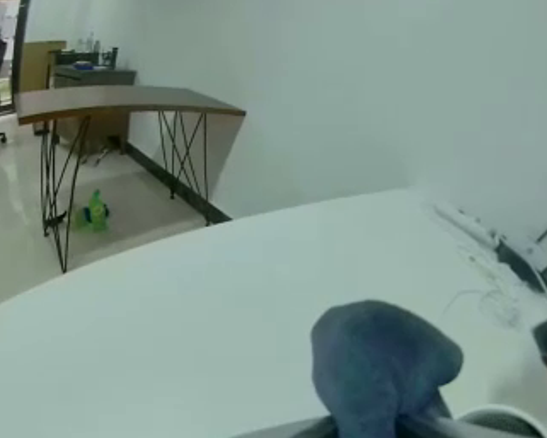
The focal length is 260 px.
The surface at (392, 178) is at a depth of 96.5 cm.
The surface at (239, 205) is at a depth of 157.2 cm.
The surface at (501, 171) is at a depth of 68.6 cm.
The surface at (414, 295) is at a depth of 30.4 cm.
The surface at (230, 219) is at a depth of 164.5 cm.
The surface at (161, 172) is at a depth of 208.1 cm.
